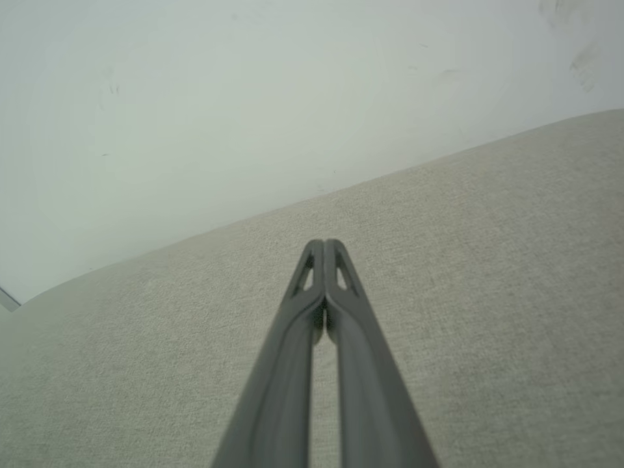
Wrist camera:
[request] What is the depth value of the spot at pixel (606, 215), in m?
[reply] about 0.227 meters
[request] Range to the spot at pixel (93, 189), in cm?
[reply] about 68.7 centimeters
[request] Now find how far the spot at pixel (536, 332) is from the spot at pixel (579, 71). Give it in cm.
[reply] about 52.9 centimeters
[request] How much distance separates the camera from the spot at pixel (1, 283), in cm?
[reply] about 90.9 centimeters
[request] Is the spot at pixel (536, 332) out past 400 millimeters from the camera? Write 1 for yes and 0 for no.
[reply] 0
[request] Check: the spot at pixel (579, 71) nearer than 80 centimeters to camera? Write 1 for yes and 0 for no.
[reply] 1
